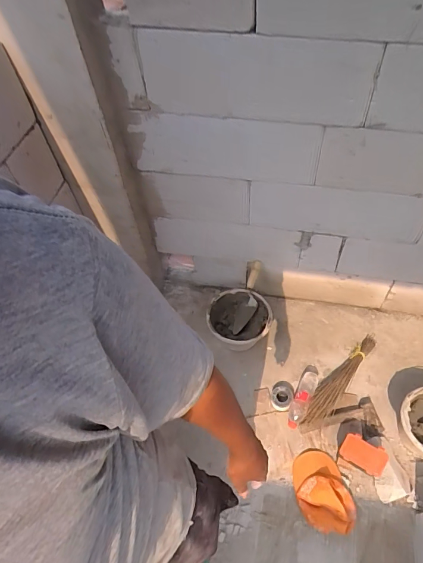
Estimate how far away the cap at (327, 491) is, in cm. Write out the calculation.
Opposite edges: (302, 451), (343, 534)
Real size ≈ 31.1 cm
Apparent size = sqrt((343 - 302)^2 + (534 - 451)^2) = 93 px
Focal length ≈ 370 px
Distance = focal length * real size / apparent size = 370 * 31.1 / 93 = 123.7 cm
